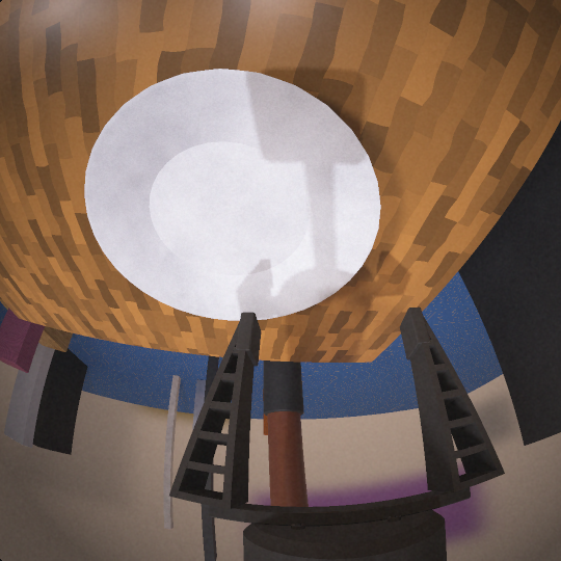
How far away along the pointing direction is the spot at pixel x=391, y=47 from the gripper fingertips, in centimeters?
Something like 6.2 centimeters.
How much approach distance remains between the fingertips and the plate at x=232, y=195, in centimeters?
Close to 5.5 centimeters.
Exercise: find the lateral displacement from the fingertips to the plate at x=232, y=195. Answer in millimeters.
That's 55 millimeters left.
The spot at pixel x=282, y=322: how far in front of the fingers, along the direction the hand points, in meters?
That'd be 0.064 meters.
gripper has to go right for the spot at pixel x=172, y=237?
No.
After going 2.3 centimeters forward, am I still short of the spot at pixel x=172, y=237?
Yes.
